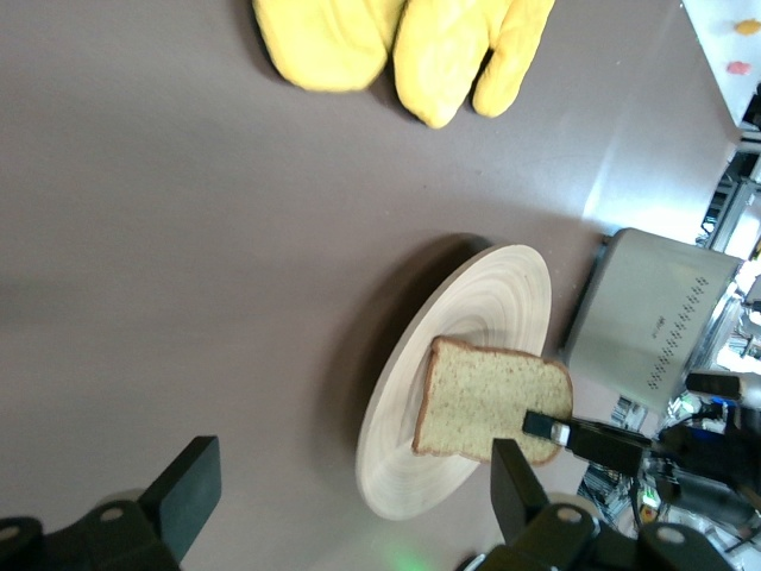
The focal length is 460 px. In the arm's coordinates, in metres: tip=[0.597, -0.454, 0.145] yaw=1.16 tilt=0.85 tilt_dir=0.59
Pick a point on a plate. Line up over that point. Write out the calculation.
Plate: at (500, 297)
Spot straight below the gripper: (182, 313)
Gap right in the picture ≈ 0.299 m
Gap up in the picture ≈ -0.105 m, after correcting for the viewing angle (in raw pixels, the point is above the landing spot)
Picture right, in the arm's axes = (cos(yaw), sin(yaw)) = (cos(1.16), sin(1.16)) = (0.399, 0.917)
Picture up, in the arm's axes = (-sin(yaw), cos(yaw)) = (-0.917, 0.399)
Move = gap right * picture right + gap up * picture up = 0.299 * (0.399, 0.917) + (-0.105) * (-0.917, 0.399) = (0.216, 0.232) m
New position = tip + move = (0.597, -0.454) + (0.216, 0.232) = (0.813, -0.222) m
Distance to move = sqrt(0.216^2 + 0.232^2) = 0.317 m
Lined up already (within 0.02 m)? 0.317 >= 0.02, so no
